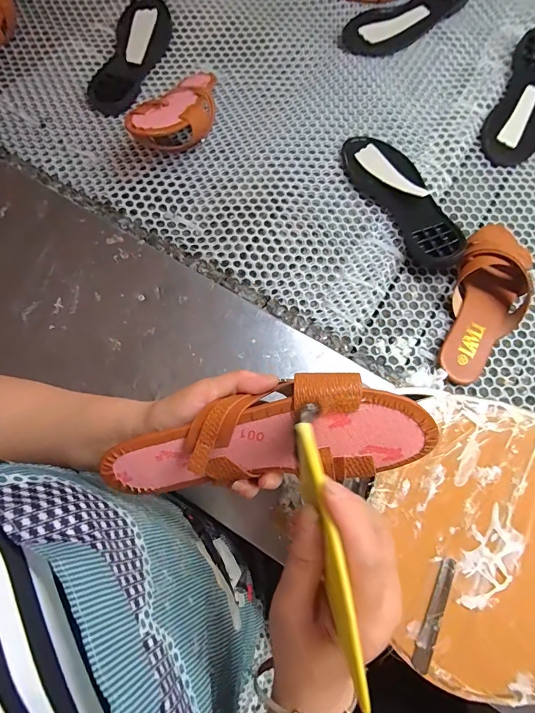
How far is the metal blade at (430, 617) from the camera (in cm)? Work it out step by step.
Endpoints: (449, 558), (417, 672)
Physical span ≈ 10.0 cm
Span in pixels = √((449 - 417)² + (672 - 558)²) = 118 px
Focal length ≈ 390 px
Distance from the camera = focal length × physical span / span in pixels = 390 × 10.0 / 118 = 33.1 cm
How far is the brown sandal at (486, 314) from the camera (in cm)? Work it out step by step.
Endpoints: (503, 226), (468, 385)
Physical span ≈ 20.7 cm
Span in pixels = √((503 - 468)² + (385 - 226)²) = 163 px
Distance from the camera = focal length × physical span / span in pixels = 390 × 20.7 / 163 = 49.5 cm
